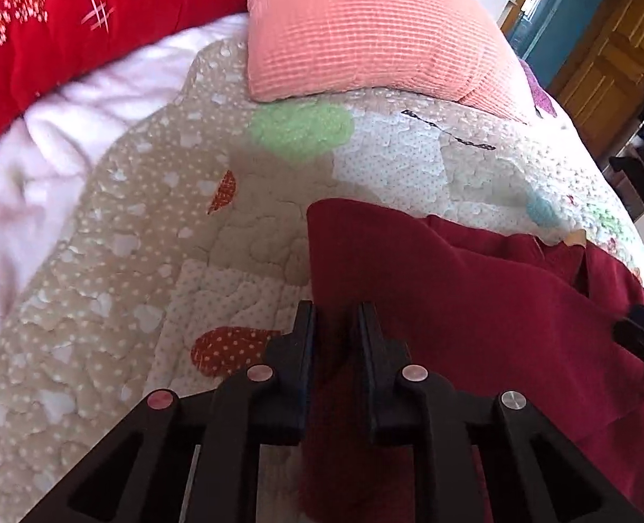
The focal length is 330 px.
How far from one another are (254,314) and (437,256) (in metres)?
0.098

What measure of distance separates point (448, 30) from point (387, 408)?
1.200 feet

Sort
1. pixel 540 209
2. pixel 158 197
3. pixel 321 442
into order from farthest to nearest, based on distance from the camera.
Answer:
1. pixel 540 209
2. pixel 158 197
3. pixel 321 442

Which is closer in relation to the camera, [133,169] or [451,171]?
[133,169]

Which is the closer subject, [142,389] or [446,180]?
[142,389]

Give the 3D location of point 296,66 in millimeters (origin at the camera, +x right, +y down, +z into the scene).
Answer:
(-23, -168, 245)

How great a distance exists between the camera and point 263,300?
0.159 meters

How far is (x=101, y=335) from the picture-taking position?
0.401 feet

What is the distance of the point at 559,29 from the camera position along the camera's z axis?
180.5 cm

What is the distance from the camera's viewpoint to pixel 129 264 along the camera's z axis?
14.6 cm

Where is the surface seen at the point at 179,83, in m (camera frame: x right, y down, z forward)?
(-0.136, -0.163, 0.249)

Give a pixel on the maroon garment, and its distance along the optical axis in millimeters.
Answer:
(472, 313), 153 millimeters

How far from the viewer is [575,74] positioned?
186.4 cm

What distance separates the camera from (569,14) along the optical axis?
1.636m

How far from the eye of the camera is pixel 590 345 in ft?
0.555

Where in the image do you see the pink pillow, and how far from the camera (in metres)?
(366, 12), 0.236 metres

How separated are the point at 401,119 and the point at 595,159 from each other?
98.05 inches

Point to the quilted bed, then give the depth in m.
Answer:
[129, 260], 0.147 m

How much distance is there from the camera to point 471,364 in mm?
138

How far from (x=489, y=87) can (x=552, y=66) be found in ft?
10.402
